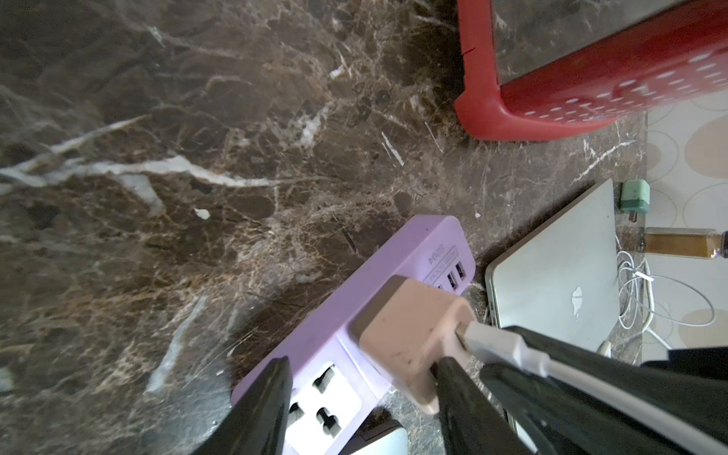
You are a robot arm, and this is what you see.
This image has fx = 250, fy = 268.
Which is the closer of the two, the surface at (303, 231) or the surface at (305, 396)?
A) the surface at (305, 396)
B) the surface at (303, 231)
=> A) the surface at (305, 396)
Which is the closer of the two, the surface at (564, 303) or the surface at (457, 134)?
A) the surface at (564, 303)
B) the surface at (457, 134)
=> B) the surface at (457, 134)
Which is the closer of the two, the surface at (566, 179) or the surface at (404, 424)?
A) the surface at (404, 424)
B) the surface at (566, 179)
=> A) the surface at (404, 424)
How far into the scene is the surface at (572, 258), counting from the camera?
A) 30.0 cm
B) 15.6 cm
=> A) 30.0 cm
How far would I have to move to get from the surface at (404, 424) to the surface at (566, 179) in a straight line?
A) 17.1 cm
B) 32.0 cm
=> B) 32.0 cm
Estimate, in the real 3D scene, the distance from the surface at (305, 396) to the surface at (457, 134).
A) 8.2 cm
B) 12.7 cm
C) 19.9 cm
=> C) 19.9 cm
